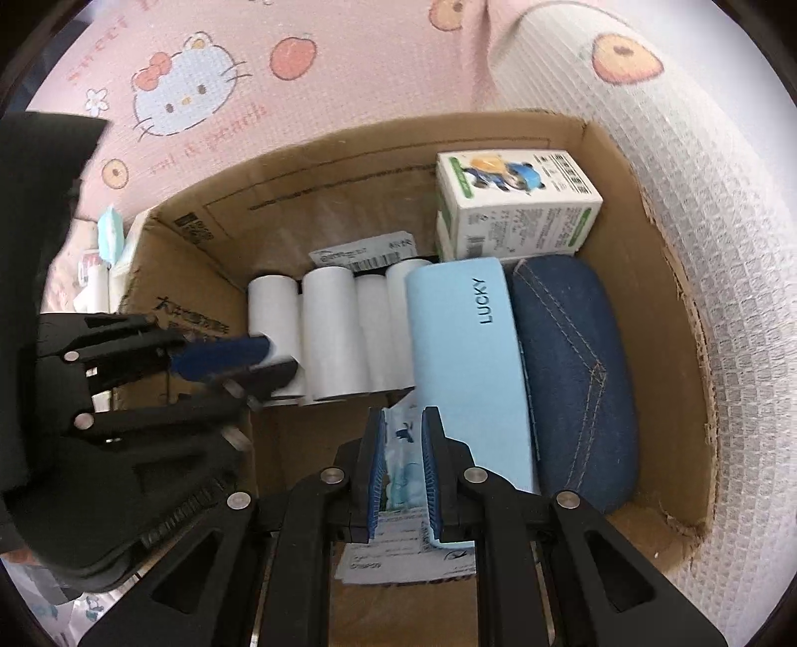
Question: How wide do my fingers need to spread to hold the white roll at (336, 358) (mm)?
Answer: 45 mm wide.

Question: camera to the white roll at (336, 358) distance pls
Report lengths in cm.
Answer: I'd estimate 22.3 cm.

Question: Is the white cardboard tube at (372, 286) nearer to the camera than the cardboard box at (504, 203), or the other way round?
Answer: The cardboard box is closer.

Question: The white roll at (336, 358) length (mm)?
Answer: It measures roughly 99 mm.

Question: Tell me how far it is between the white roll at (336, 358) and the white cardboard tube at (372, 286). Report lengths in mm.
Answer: Roughly 68 mm in a straight line.

